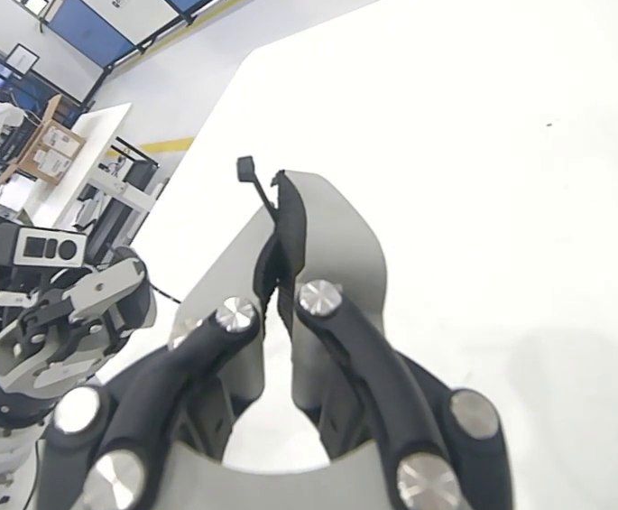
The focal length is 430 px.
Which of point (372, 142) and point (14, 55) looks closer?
point (372, 142)

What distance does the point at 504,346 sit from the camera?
24.6 cm

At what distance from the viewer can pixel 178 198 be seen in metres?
0.601

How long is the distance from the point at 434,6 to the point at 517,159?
232 millimetres

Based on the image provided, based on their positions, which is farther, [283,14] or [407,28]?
[283,14]

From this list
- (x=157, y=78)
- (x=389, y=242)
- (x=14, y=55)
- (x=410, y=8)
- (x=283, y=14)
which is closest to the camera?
(x=389, y=242)

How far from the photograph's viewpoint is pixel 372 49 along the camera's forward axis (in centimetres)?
44.9

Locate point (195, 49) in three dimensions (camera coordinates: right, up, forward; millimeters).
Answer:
(-874, 1619, 2965)

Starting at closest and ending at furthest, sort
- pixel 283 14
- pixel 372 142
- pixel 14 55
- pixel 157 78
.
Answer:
1. pixel 372 142
2. pixel 283 14
3. pixel 157 78
4. pixel 14 55

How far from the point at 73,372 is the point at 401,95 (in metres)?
0.366

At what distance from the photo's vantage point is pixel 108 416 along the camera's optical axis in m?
0.069

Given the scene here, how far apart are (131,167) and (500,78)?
2.673 meters

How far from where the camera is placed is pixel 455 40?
1.214 feet

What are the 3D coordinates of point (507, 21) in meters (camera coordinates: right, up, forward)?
(0.172, 0.203, 0.339)

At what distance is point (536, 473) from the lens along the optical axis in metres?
0.215

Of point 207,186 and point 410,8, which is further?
point 207,186

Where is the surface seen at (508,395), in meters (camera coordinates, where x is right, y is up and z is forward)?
(0.107, -0.073, 0.235)

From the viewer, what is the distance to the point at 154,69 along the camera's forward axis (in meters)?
3.455

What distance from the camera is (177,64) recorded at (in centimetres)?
307.8

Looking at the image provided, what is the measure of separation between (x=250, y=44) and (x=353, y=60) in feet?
7.145

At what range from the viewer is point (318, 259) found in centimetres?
10.0

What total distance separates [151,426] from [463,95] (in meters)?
0.352

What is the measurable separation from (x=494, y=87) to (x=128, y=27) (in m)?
4.568
